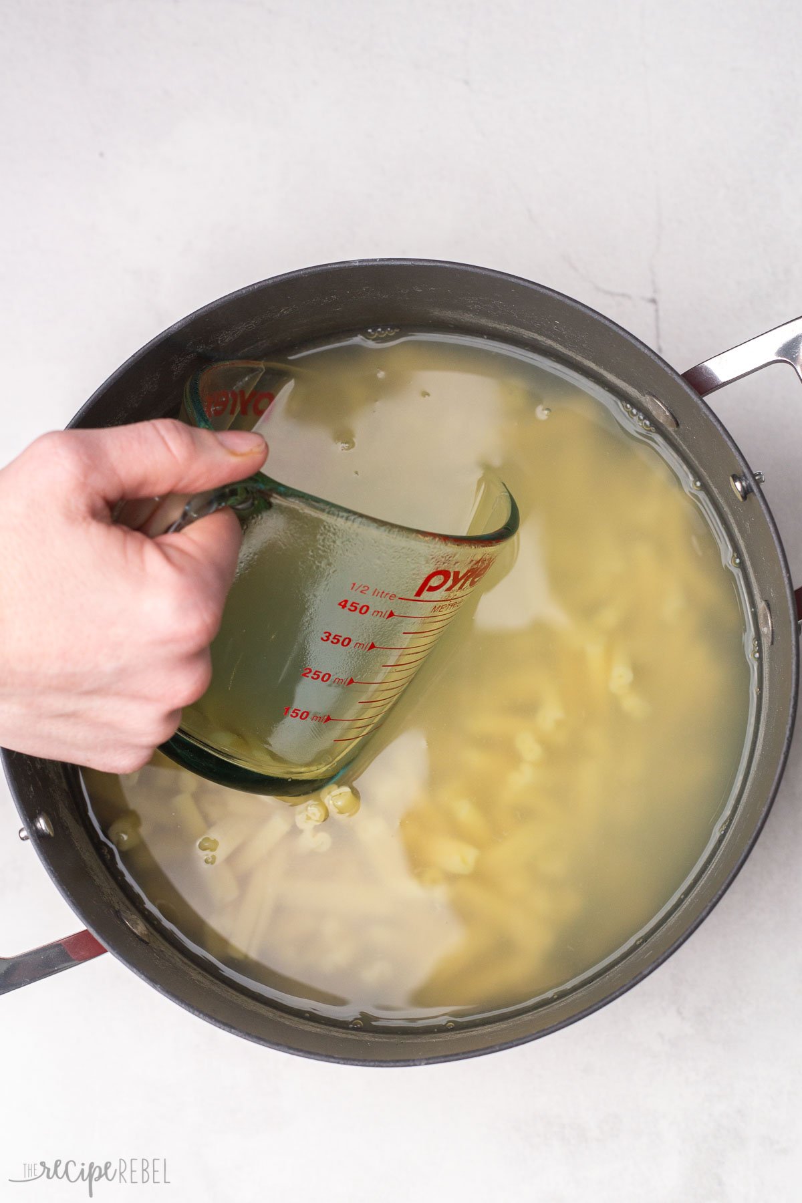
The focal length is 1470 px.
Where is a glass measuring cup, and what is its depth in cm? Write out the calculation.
Pixel: (317, 613)
Edges: (266, 365), (281, 794)
Apparent span = sqrt((281 - 266)^2 + (794 - 365)^2) = 429 px
Physical span: about 13.3 cm
Distance = focal length * physical span / apparent span = 1470 * 13.3 / 429 = 45.6 cm
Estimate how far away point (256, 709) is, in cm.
46.3
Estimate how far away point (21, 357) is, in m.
0.565
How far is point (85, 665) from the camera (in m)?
0.414
